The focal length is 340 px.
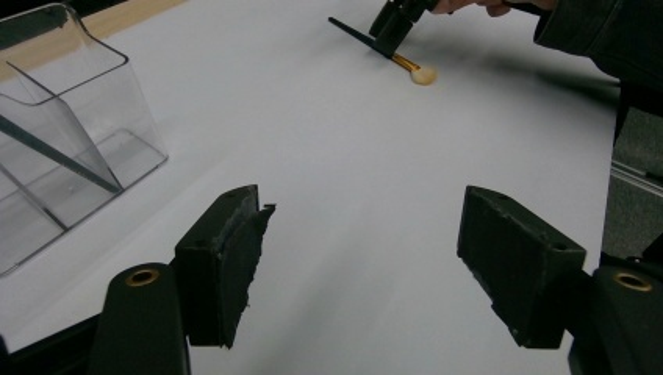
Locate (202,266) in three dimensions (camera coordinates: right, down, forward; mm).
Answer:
(-26, 16, 68)

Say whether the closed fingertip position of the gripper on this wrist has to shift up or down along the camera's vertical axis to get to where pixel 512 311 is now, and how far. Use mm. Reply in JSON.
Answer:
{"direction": "down", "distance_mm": 21}

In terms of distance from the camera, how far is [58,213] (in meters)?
0.210

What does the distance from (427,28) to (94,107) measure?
15.00 inches

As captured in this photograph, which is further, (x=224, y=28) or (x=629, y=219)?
(x=629, y=219)

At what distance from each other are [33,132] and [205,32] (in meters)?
0.259

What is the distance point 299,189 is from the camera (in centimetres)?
25.9

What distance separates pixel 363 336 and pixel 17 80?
25.9cm

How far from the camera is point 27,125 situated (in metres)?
0.170

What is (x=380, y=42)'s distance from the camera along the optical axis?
13.94 inches

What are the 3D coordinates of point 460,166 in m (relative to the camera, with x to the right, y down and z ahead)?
(0.109, -0.018, 0.286)

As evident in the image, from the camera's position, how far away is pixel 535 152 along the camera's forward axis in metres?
0.304

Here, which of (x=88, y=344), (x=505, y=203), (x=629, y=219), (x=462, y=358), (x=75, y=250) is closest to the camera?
(x=88, y=344)

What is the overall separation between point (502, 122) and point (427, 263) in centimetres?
18.1

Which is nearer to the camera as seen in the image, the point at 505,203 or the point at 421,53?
the point at 505,203

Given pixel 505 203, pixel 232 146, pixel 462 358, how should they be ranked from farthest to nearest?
pixel 232 146
pixel 462 358
pixel 505 203

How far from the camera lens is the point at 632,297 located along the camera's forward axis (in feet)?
0.195

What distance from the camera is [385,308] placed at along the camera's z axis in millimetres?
208

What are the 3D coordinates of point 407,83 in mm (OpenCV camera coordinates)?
(79, -108, 353)

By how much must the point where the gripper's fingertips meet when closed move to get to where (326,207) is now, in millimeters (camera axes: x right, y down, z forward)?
(-14, 7, 137)

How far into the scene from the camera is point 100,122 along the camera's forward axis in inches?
7.94

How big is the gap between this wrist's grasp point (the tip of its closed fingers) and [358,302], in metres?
0.115

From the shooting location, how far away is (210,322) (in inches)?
2.79

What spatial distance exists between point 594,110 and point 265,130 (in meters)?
0.337

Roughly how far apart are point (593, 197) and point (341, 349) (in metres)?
0.240

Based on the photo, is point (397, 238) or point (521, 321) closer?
point (521, 321)

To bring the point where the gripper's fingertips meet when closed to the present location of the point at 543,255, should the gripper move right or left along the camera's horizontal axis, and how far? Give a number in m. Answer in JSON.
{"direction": "right", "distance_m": 0.034}
